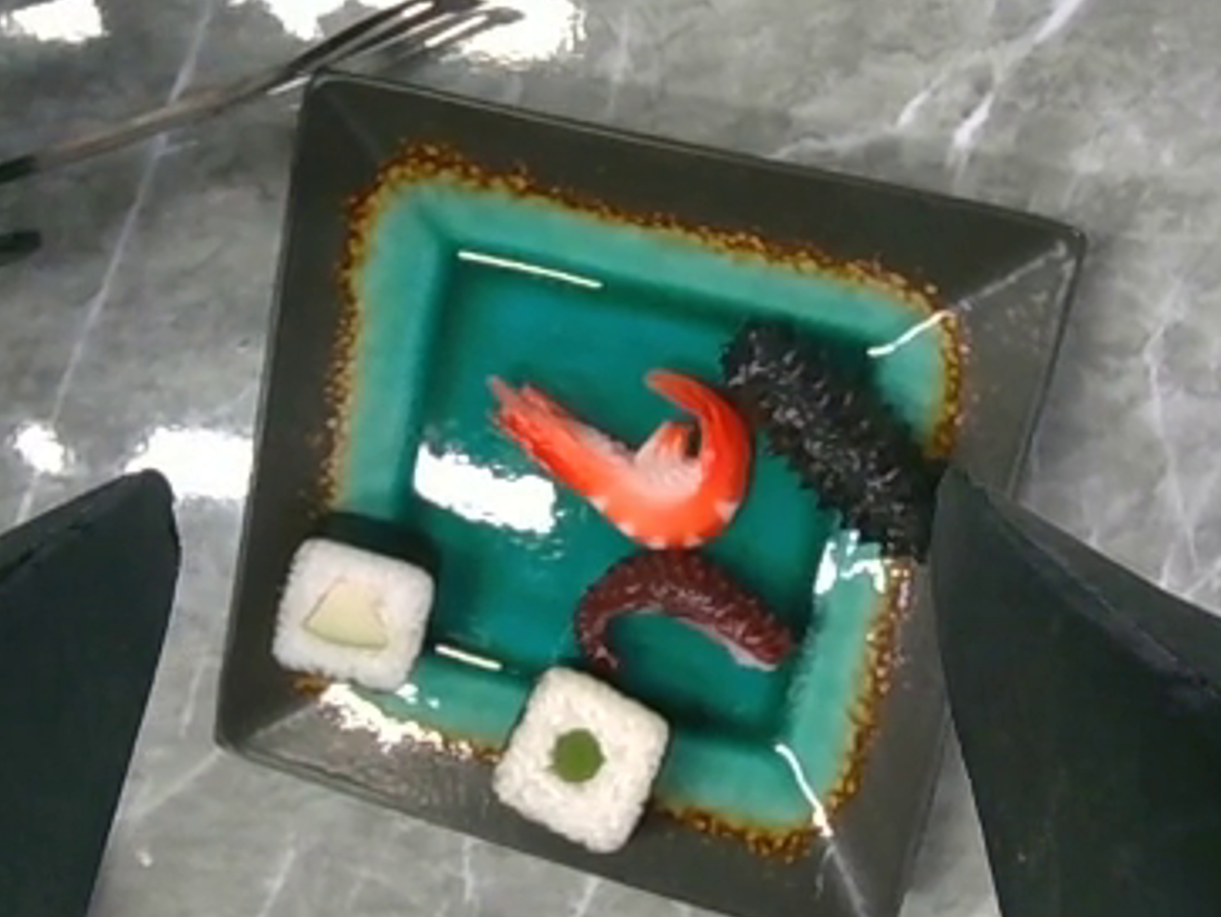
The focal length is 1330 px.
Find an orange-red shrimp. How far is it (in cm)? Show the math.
Position in the image: (635, 456)
Opposite edges: (537, 460), (750, 460)
Apparent size = 750 - 537 = 213 px
Actual size ≈ 5.8 cm
Depth = focal length · actual size / apparent size = 1330 · 5.8 / 213 = 36.2 cm
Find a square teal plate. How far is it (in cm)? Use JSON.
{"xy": [372, 298], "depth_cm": 37.5}
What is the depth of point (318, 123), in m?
0.36
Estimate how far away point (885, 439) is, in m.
0.33
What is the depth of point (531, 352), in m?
0.37
